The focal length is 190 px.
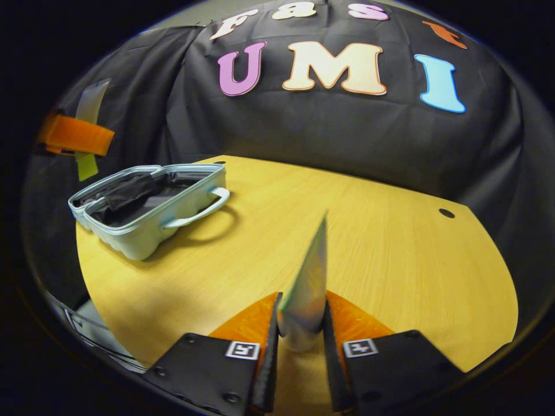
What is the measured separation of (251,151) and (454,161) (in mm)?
823

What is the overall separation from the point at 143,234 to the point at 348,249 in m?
0.332

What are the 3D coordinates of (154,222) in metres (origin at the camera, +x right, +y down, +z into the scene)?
(-0.196, 0.024, 0.246)

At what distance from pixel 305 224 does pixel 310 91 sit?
55.5 cm

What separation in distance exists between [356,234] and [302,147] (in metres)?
0.478

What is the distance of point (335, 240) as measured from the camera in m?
0.309

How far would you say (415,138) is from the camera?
0.458m

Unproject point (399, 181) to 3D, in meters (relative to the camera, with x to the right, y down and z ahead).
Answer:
(0.430, -0.111, 0.553)

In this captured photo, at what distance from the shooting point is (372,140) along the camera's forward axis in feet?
1.757

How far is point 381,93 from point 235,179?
59.7 centimetres

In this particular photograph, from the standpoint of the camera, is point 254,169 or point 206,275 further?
point 254,169

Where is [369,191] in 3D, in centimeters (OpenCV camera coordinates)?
(27.8, -5.9, 51.3)

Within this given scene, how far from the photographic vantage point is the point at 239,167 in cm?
68.9

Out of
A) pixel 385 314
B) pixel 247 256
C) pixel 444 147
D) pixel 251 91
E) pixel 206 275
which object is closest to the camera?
pixel 385 314

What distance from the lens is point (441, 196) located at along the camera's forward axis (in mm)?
487

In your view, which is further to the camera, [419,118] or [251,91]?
[251,91]

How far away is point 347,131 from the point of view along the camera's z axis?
562 millimetres

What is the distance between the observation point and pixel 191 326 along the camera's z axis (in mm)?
156

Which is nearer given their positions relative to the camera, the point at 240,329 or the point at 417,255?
the point at 240,329

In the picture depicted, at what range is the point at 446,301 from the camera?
0.151 metres

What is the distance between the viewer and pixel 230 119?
29.27 inches

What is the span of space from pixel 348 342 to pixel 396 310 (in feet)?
0.563

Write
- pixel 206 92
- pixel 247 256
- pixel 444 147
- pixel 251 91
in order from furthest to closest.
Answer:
pixel 206 92
pixel 251 91
pixel 444 147
pixel 247 256
